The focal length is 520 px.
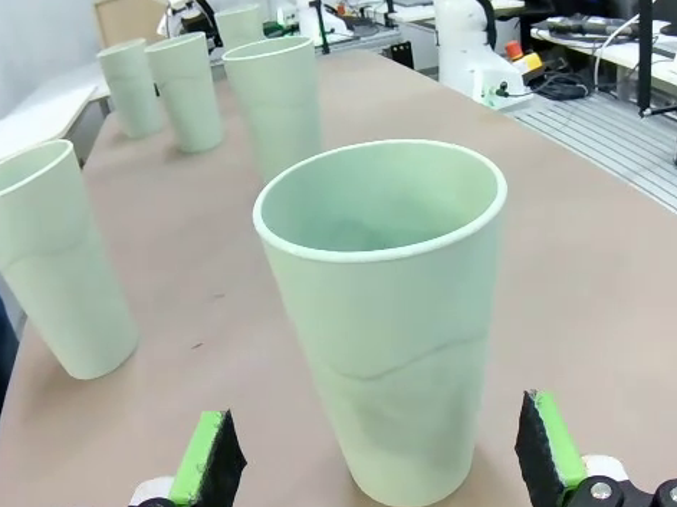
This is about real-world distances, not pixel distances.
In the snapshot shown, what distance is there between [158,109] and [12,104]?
247.5cm

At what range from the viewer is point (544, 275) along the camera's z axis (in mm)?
375

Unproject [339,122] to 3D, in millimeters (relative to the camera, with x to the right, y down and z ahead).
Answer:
(2, -186, 723)

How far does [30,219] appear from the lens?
0.274 m

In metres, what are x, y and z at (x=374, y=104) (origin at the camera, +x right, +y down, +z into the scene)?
(0.055, -0.229, 0.773)

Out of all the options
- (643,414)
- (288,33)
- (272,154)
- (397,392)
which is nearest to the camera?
(397,392)

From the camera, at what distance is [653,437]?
0.241 m

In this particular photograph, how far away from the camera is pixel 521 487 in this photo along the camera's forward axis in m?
0.236

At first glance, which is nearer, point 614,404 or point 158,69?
point 614,404

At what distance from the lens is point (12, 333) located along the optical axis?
716 millimetres

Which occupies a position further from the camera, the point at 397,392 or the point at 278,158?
the point at 278,158

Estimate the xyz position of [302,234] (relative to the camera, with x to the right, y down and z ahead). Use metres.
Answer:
(-0.014, -0.007, 0.207)

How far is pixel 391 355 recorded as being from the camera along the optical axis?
164 mm

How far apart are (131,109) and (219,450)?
2.707ft

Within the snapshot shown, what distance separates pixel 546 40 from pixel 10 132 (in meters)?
1.530

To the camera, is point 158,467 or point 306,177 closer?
point 306,177

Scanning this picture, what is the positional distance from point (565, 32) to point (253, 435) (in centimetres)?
132.4

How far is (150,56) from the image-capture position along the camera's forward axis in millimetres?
637

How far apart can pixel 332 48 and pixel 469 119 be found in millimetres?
1602

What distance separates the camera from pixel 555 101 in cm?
109.0

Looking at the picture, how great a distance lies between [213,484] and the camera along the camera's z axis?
0.363ft

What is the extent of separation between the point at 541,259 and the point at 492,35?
806 millimetres

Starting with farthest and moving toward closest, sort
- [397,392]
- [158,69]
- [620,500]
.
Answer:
1. [158,69]
2. [397,392]
3. [620,500]
